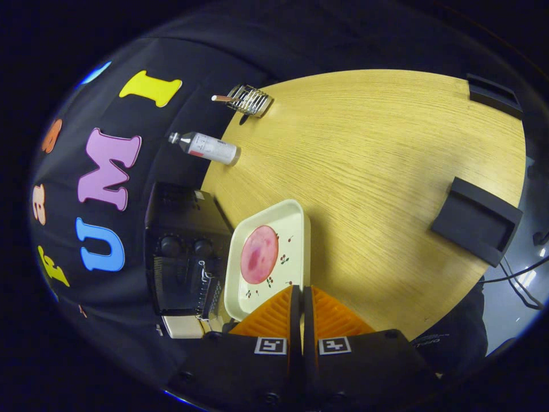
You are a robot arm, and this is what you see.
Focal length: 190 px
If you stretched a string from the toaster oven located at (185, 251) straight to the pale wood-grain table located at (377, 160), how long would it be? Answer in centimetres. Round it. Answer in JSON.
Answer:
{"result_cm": 35}
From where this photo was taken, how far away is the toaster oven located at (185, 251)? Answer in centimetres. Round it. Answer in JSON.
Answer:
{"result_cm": 32}
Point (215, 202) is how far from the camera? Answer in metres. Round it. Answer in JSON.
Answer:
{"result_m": 0.55}
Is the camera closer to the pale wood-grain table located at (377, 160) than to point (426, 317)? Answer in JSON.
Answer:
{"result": false}
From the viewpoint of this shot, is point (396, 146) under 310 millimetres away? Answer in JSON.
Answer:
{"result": true}
